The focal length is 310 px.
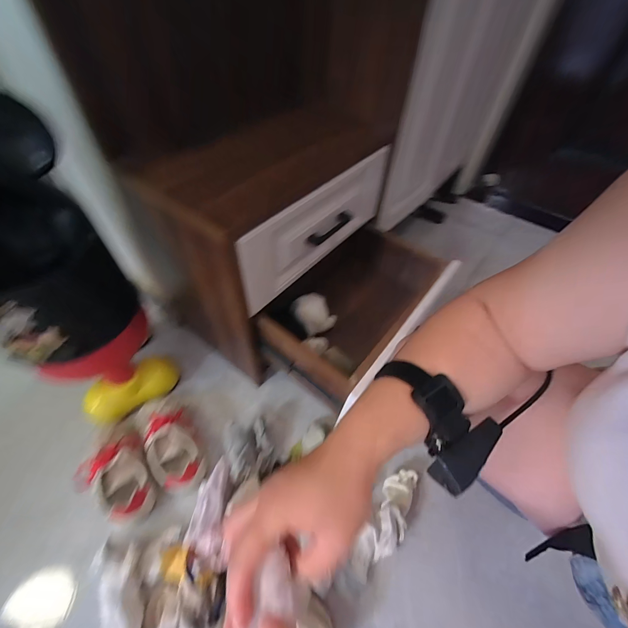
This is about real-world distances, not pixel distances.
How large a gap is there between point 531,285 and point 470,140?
1247mm

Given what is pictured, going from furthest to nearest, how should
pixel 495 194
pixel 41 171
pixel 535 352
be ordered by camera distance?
1. pixel 495 194
2. pixel 41 171
3. pixel 535 352

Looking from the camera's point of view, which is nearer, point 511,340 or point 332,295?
point 511,340

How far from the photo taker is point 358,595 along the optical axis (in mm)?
508

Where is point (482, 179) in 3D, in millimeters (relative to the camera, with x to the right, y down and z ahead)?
(789, -631, 1438)

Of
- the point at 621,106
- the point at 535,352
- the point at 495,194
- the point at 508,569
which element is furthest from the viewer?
the point at 495,194

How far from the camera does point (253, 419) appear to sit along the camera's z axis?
2.218 feet

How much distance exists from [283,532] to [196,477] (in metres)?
0.443

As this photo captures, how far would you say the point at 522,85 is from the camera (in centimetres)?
112.8

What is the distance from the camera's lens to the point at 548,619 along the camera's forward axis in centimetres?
49.9

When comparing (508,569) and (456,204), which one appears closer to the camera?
(508,569)

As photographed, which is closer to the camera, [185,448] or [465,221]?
[185,448]

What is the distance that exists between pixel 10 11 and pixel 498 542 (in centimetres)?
105.6

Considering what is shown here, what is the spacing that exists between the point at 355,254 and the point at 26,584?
87.3 centimetres

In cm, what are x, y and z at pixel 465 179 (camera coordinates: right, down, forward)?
(68.1, -60.6, 138.6)

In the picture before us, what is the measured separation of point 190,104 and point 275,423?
0.690 m

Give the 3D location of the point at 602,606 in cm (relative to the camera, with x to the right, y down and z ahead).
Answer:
(26.5, 26.8, 28.2)

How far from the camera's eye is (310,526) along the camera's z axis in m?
0.217

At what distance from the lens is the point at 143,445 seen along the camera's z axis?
23.30 inches

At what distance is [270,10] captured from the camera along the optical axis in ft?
1.376

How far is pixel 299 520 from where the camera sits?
0.217 m

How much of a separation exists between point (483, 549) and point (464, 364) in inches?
19.94

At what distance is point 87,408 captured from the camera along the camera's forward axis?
669mm
